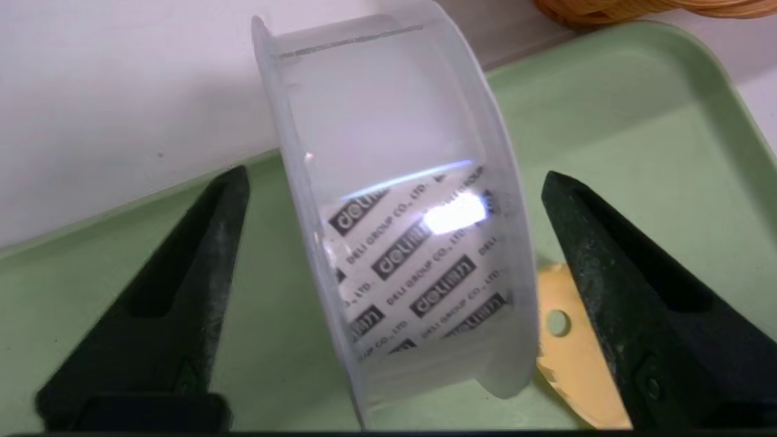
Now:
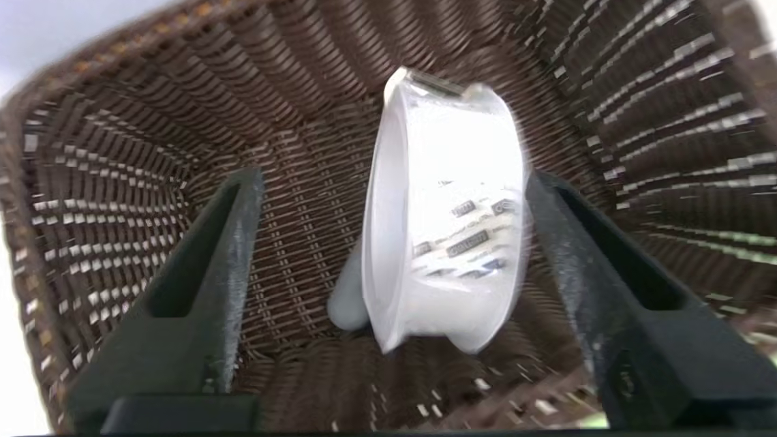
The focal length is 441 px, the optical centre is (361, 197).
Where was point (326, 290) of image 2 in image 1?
out of view
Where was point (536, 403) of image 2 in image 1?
out of view
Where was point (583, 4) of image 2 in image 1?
out of view
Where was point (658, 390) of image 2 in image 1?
on the gripper
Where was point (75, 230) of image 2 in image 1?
out of view
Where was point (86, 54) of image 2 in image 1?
out of view
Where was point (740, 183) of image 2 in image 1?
out of view
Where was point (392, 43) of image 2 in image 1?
out of view
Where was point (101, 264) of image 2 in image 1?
out of view
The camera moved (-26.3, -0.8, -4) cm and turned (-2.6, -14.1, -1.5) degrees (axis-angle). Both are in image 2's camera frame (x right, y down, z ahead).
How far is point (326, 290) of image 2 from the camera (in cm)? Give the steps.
Same point in image 1: out of view, so can't triangulate
Estimated depth ≈ 25.2 cm
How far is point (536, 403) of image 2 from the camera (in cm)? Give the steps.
Same point in image 1: out of view, so can't triangulate
Estimated depth ≈ 14.7 cm
